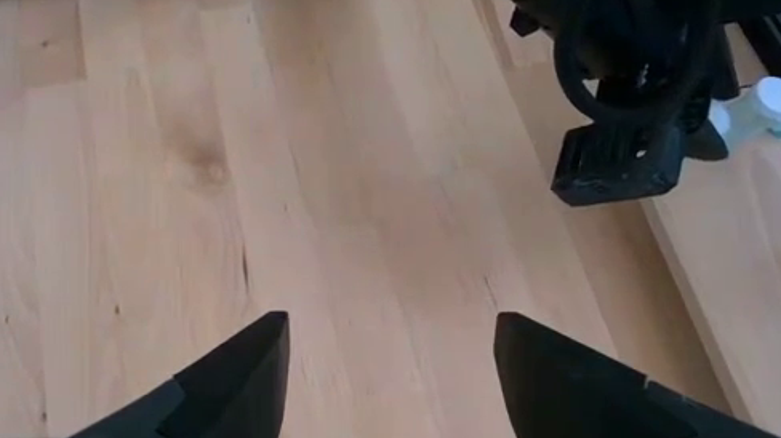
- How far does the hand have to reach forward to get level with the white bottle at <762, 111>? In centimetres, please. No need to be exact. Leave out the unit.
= 23
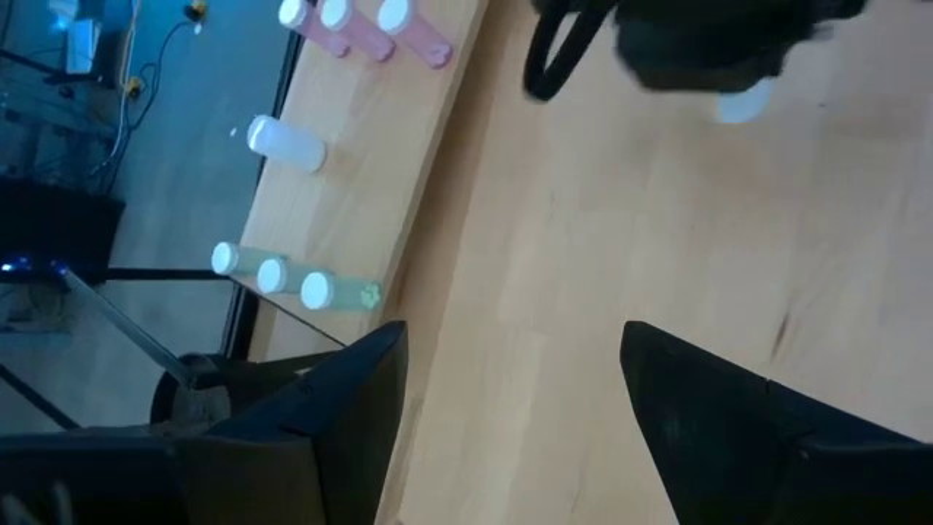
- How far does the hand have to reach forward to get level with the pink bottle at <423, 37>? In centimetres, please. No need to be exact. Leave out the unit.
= 29
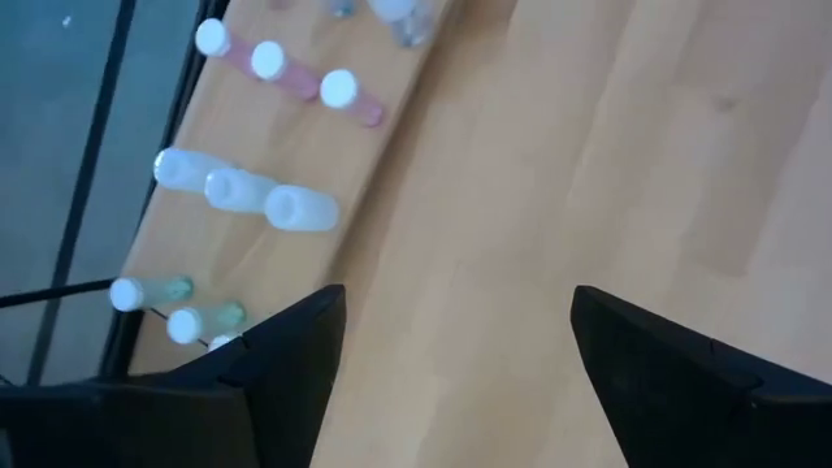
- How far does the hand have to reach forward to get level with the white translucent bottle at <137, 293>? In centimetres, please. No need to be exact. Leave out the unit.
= 20
